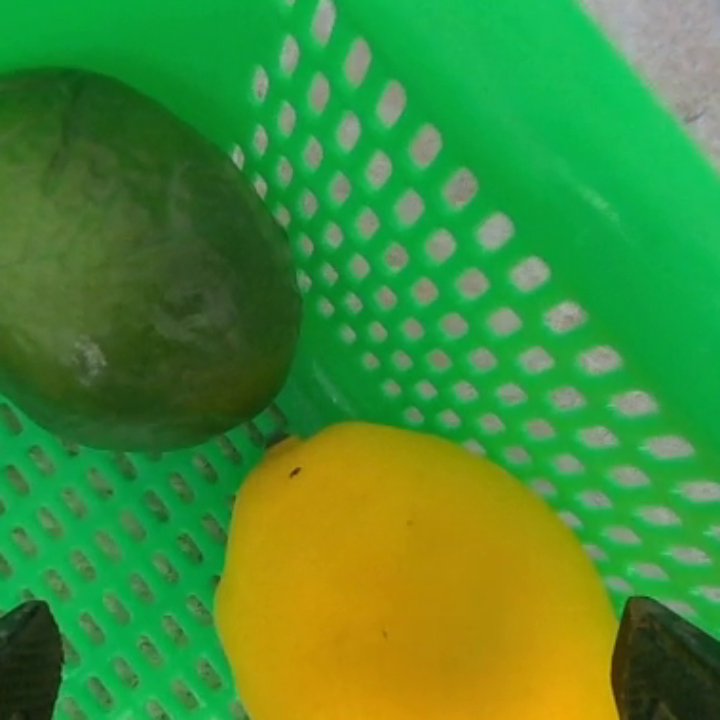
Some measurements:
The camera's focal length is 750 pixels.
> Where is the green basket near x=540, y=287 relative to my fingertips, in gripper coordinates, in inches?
1.0 right, 1.5 up and 0.9 forward
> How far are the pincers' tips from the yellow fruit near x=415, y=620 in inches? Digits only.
0.8
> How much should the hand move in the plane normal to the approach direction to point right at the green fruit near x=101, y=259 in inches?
1.4 left and 1.5 up
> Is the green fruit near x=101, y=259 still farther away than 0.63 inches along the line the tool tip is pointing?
Yes.
